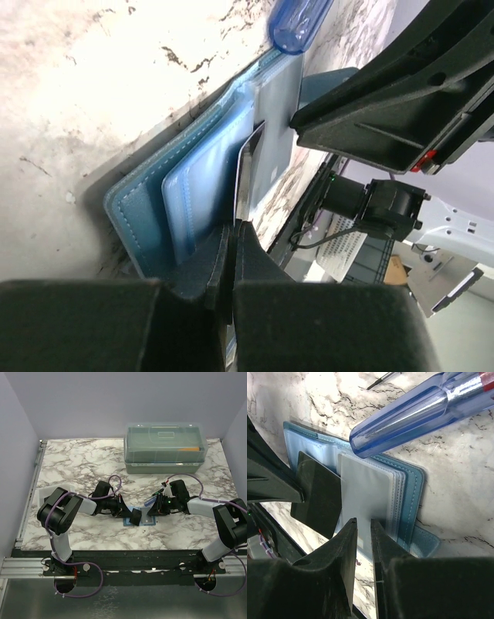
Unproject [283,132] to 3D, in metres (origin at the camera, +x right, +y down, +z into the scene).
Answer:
(0.022, -0.036, 0.195)

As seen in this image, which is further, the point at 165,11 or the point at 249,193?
the point at 249,193

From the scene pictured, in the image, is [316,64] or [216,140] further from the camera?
[316,64]

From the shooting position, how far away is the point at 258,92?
5.59 inches

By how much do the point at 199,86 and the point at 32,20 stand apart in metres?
0.06

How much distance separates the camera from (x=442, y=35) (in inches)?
6.76

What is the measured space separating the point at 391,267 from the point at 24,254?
3.25 metres

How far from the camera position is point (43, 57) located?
0.06m

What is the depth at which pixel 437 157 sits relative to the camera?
19.4cm

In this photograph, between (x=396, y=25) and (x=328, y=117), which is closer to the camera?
(x=328, y=117)

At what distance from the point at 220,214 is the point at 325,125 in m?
0.09

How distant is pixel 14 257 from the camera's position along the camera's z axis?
0.07 m

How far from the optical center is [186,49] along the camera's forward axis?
10.1cm

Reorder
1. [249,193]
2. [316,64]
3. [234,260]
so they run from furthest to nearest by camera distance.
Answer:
[316,64] → [249,193] → [234,260]

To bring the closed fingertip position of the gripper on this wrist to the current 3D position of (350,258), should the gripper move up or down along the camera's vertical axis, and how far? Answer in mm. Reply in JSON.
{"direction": "down", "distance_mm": 205}

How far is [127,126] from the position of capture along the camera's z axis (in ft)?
0.30

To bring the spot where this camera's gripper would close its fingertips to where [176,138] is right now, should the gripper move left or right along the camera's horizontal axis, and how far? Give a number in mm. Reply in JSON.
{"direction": "left", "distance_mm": 19}

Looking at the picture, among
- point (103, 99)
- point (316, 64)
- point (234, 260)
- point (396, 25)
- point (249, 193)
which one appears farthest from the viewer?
point (396, 25)

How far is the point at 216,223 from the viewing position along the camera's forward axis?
14.0cm

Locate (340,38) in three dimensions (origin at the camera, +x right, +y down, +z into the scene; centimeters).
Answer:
(8.2, -13.7, 27.3)

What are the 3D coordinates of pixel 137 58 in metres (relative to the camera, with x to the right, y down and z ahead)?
(-0.032, -0.037, 0.085)

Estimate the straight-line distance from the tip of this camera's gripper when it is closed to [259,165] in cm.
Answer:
4.5

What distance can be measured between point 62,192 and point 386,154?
0.19 m

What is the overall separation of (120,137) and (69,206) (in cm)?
2.4

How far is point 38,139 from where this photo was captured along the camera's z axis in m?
0.07

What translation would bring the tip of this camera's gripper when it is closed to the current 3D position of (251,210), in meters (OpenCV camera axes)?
(0.008, -0.005, 0.050)

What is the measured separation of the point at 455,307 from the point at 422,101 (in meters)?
3.73
